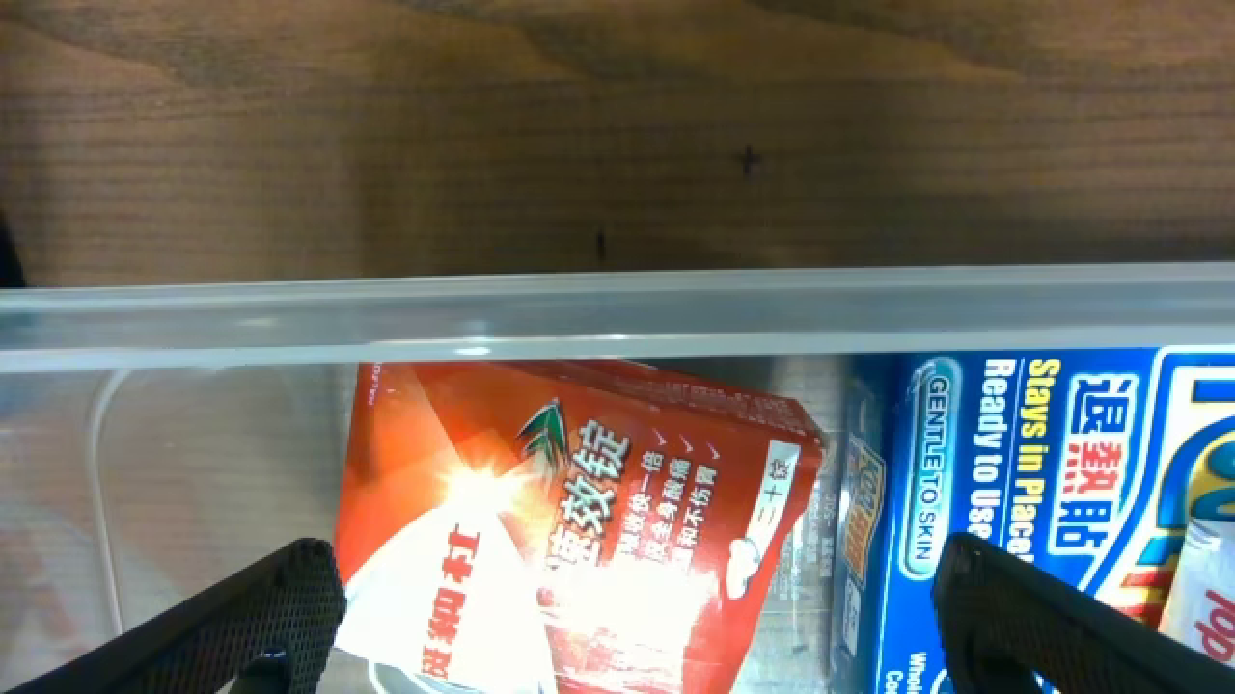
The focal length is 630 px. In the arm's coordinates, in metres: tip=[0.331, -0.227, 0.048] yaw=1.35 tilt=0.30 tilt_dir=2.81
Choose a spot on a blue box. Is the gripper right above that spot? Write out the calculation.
Blue box: at (1056, 452)
Spot straight below the gripper: (613, 522)
Error right in the picture ≈ 0.082 m
Error up in the picture ≈ 0.012 m
Picture right, in the arm's axes = (cos(yaw), sin(yaw)) = (cos(1.35), sin(1.35)) = (0.219, 0.976)
Picture up, in the arm's axes = (-sin(yaw), cos(yaw)) = (-0.976, 0.219)
Move = error right × picture right + error up × picture up = 0.082 × (0.219, 0.976) + 0.012 × (-0.976, 0.219) = (0.006, 0.083) m
Target = tip + move = (0.331, -0.227) + (0.006, 0.083) = (0.337, -0.144) m
Distance to move = √(0.006² + 0.083²) = 0.083 m
Lined up (within 0.02 m)? 0.083 ≥ 0.02, so no
